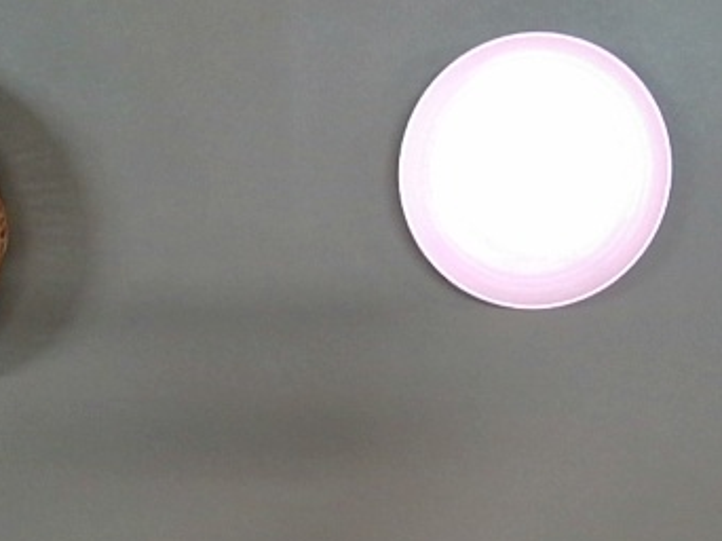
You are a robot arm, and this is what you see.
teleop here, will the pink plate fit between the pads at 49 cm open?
yes
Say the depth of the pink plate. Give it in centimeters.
60.5 cm
